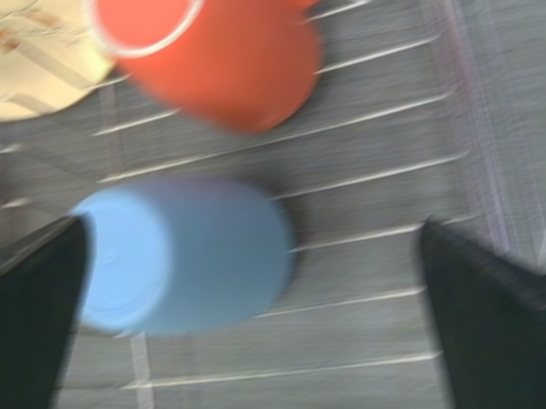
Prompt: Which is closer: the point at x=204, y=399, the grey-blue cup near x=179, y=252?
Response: the grey-blue cup near x=179, y=252

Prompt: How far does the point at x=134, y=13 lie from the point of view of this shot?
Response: 21.4 cm

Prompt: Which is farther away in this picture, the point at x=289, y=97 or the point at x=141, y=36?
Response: the point at x=289, y=97

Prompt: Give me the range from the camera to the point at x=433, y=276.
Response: 13.8 cm

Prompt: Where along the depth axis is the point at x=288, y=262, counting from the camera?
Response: 29.3 cm

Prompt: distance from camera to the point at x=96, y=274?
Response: 20.9 cm

